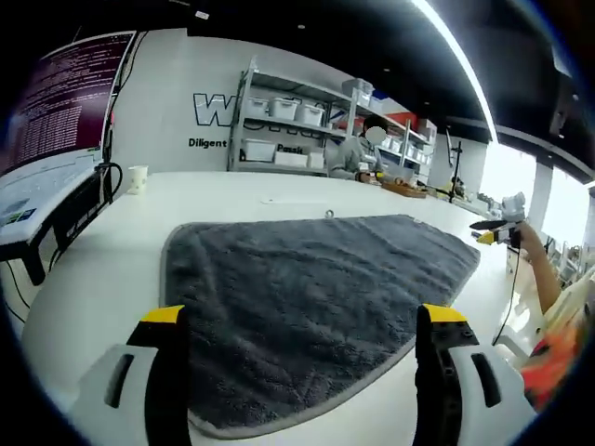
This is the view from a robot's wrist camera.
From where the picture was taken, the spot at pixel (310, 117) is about 2.21 meters away.
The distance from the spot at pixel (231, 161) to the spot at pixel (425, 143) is 4.35 meters.
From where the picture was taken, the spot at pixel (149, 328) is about 0.06 meters away.
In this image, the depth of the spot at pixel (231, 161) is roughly 2.36 meters.
